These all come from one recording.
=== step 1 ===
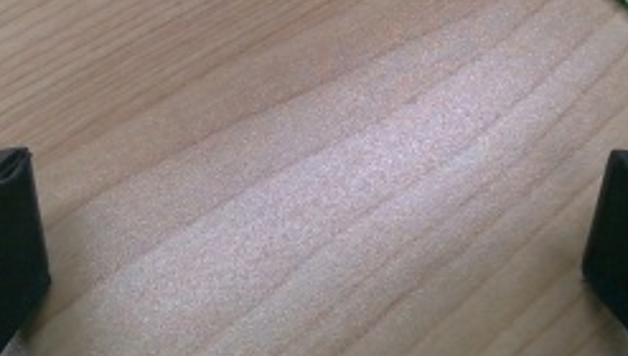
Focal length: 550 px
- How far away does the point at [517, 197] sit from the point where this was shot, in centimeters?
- about 10.5 cm
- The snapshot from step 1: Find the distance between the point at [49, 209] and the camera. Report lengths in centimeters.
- about 9.8 cm
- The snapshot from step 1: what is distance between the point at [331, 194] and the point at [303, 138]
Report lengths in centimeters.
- about 1.3 cm
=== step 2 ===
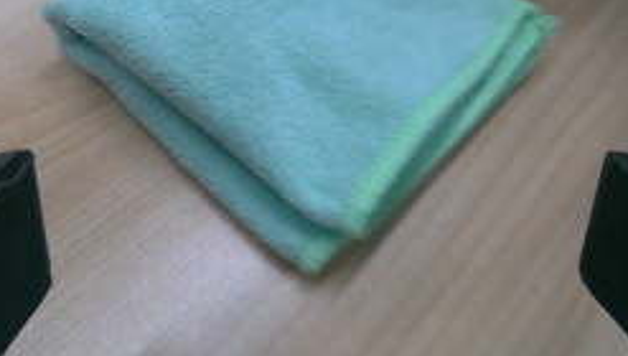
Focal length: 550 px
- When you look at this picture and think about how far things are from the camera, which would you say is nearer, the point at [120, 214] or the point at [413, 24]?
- the point at [120, 214]
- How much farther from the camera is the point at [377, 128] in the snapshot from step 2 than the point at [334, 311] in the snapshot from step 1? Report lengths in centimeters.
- 6.9 cm
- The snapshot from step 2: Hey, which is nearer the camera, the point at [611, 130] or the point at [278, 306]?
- the point at [278, 306]
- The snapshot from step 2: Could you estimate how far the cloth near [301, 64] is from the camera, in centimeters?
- about 16.6 cm
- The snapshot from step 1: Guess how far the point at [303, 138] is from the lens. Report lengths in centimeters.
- about 10.7 cm
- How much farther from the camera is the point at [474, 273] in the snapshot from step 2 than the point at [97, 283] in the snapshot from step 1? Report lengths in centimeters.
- 7.2 cm
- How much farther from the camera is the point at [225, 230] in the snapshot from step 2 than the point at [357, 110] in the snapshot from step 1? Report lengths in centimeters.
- 5.2 cm
